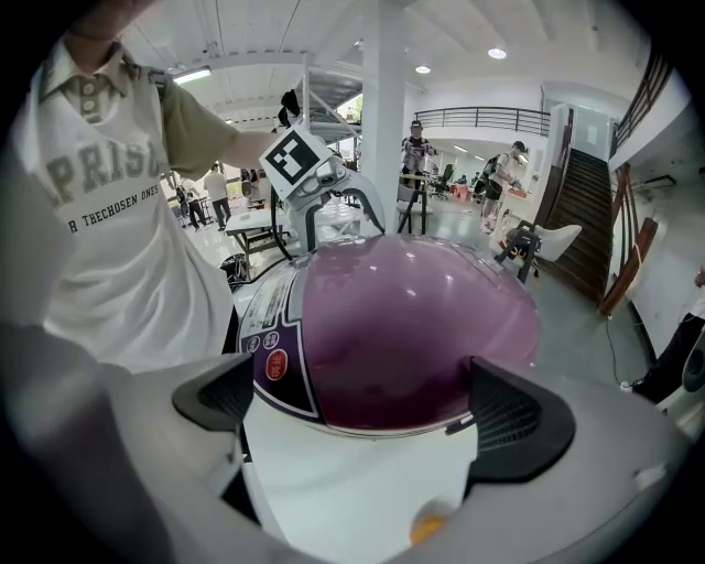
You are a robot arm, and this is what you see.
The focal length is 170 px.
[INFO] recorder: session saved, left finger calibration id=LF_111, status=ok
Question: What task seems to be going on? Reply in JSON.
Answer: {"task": "using hand-held grippers to operate or handle a purple-topped appliance"}

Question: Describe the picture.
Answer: A fisheye view shows a gripper facing a shiny purple-topped appliance with a red button, beside a person in a white vest holding another device with a black-and-white marker, in a large bright room with stairs and people.

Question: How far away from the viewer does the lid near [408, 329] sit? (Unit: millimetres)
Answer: 108

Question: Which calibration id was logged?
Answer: LF_111

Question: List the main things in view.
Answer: Purple-topped appliance, grippers, square marker, people, tables, chairs, stairs, pillar, railing

